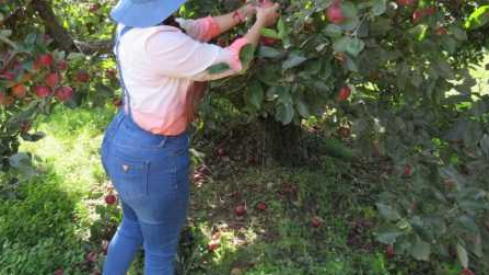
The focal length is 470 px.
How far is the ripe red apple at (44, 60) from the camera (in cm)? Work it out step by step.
Edge pixels: (36, 60), (52, 60)
Real span ≈ 6.2 cm
Span in pixels = 52 - 36 = 16 px
Depth = focal length · real span / span in pixels = 470 · 6.2 / 16 = 182.1 cm
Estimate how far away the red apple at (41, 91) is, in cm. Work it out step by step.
Edge pixels: (34, 91), (50, 91)
Real span ≈ 6.5 cm
Span in pixels = 50 - 34 = 16 px
Depth = focal length · real span / span in pixels = 470 · 6.5 / 16 = 190.9 cm
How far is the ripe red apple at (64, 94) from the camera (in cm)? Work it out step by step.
Edge pixels: (54, 93), (72, 93)
Real span ≈ 7.2 cm
Span in pixels = 72 - 54 = 18 px
Depth = focal length · real span / span in pixels = 470 · 7.2 / 18 = 188.0 cm
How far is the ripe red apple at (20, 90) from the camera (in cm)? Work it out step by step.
Edge pixels: (11, 89), (26, 89)
Real span ≈ 5.9 cm
Span in pixels = 26 - 11 = 15 px
Depth = focal length · real span / span in pixels = 470 · 5.9 / 15 = 184.9 cm
